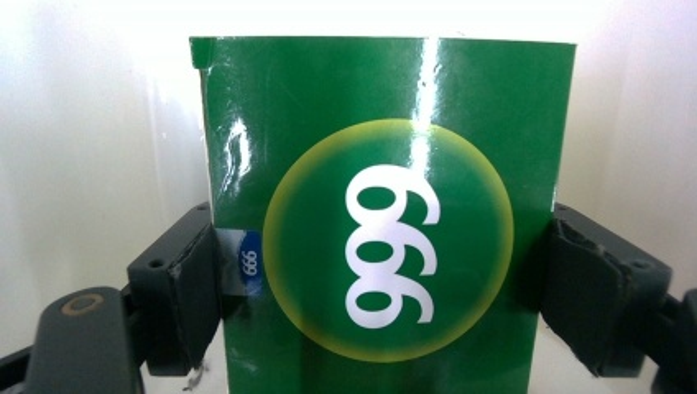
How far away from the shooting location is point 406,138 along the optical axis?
73mm

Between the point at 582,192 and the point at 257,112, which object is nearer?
the point at 257,112

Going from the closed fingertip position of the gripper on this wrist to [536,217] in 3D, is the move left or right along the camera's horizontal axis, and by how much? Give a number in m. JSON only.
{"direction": "right", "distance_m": 0.033}

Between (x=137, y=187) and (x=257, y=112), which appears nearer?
(x=257, y=112)

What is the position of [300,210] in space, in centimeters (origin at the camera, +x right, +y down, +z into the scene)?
(-1.0, 0.3, 7.6)

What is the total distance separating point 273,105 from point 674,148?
0.251 metres

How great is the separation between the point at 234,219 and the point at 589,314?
0.250 ft

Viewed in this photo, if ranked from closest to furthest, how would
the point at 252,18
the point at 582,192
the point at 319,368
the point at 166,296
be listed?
1. the point at 166,296
2. the point at 319,368
3. the point at 252,18
4. the point at 582,192

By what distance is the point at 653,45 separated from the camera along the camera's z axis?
19.3 cm

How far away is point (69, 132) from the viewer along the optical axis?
0.160 meters

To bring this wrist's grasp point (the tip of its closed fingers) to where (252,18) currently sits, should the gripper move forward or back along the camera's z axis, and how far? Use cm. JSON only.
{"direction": "forward", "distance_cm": 4.7}

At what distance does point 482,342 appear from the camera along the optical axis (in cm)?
8.5

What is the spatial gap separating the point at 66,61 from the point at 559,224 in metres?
0.196

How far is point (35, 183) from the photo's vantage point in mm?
163

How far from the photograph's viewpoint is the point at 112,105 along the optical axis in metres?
0.160

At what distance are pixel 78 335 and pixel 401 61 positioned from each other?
7.2cm

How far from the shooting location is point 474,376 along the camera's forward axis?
0.284 feet

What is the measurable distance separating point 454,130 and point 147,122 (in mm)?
148

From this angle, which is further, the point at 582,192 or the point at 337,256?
the point at 582,192

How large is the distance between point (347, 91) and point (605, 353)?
0.072 m

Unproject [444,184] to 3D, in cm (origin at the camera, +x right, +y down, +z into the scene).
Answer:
(2.0, -0.3, 7.6)

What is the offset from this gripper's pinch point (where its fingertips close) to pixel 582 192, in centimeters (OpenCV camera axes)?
(12.9, -0.9, 9.6)

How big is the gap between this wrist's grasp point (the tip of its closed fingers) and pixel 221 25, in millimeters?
115

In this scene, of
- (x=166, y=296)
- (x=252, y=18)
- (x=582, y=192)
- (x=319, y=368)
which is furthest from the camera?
(x=582, y=192)

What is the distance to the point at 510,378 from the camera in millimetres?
88

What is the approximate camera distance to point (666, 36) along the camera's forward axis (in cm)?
19.3

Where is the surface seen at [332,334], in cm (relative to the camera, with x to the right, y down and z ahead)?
(-0.3, 3.2, 8.3)
